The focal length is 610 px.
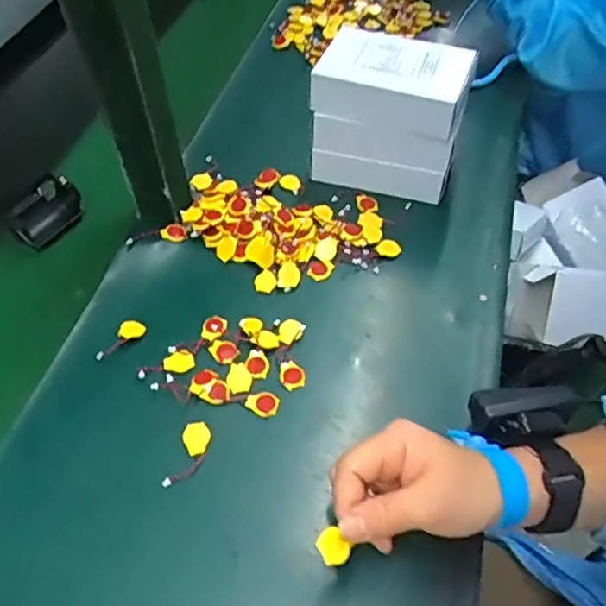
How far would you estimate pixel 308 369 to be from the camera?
50.2 cm

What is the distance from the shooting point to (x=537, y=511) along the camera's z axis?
391mm

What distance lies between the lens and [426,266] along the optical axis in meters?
0.576

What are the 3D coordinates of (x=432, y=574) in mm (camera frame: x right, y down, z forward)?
(83, 174, 388)

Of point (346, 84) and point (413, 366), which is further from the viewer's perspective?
point (346, 84)

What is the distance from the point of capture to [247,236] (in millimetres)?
578

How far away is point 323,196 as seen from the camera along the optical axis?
655 millimetres

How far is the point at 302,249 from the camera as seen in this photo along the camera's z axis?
571 millimetres

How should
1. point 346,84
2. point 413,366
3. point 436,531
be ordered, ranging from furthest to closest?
point 346,84, point 413,366, point 436,531

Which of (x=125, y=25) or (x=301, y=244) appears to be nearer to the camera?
(x=125, y=25)

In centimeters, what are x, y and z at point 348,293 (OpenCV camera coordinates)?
(4.1, -0.9, 55.2)

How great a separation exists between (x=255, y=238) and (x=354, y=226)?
10.0 cm

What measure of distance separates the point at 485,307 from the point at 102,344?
0.335 m

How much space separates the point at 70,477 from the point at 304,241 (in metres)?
0.287

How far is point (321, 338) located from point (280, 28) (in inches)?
22.18

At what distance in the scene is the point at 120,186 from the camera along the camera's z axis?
60.6 cm

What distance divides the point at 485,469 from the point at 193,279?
1.019 feet

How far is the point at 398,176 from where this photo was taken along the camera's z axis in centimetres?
61.2

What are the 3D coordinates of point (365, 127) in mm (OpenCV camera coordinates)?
(60, -169, 582)

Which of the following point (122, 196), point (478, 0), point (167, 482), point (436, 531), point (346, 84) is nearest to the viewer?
point (436, 531)

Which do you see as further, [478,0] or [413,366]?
[478,0]

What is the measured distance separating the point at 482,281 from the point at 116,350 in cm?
32.8

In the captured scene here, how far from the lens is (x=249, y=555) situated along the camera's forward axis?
0.412 metres
